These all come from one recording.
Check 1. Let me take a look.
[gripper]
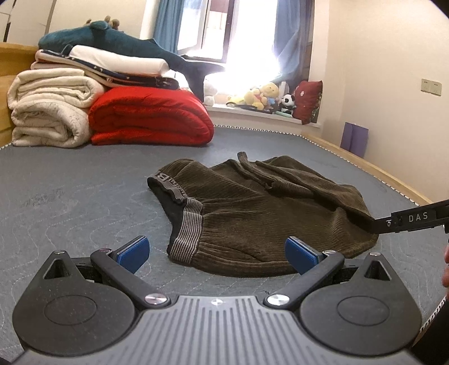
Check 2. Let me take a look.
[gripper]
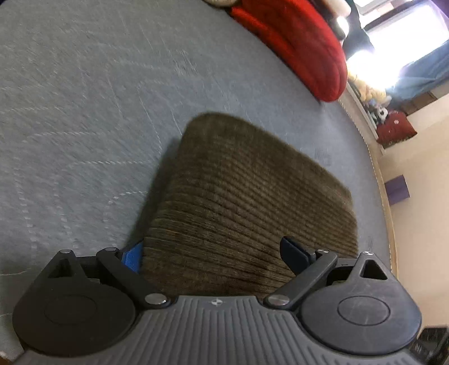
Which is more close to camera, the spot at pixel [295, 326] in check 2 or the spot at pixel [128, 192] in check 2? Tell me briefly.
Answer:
The spot at pixel [295, 326] in check 2 is the nearer one.
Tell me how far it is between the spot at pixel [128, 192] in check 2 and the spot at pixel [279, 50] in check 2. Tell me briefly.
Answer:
82.5 cm or so.
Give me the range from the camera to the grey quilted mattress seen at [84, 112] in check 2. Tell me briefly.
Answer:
That's 17.0 cm.
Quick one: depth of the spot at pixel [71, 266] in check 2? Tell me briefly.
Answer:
7.1 cm, roughly.
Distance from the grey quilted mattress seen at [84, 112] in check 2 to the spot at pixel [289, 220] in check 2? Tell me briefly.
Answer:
About 23.0 cm, straight-line.
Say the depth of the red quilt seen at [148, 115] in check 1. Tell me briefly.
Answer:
That's 86.5 cm.
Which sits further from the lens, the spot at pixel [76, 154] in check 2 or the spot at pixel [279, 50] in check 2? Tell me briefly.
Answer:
It's the spot at pixel [279, 50] in check 2.
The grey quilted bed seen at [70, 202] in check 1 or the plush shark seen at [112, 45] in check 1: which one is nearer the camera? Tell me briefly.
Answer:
Should be the grey quilted bed.
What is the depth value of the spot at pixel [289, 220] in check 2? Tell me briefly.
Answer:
The camera is 19.2 cm from the spot at pixel [289, 220] in check 2.
